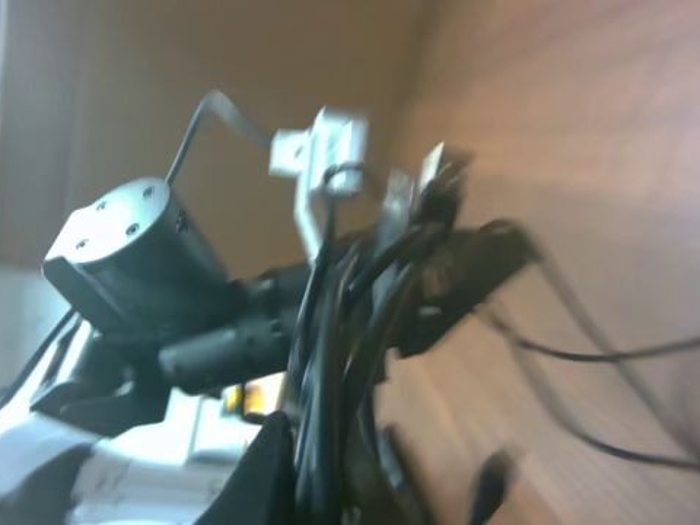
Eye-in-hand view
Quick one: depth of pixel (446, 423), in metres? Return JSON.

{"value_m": 0.522}

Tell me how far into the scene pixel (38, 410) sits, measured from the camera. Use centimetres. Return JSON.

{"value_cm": 25.0}

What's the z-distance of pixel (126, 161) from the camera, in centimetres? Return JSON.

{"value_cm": 91.4}

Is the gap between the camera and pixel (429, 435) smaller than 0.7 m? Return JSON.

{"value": true}

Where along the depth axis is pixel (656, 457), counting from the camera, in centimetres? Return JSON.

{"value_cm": 29.3}

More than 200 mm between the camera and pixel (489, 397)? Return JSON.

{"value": true}

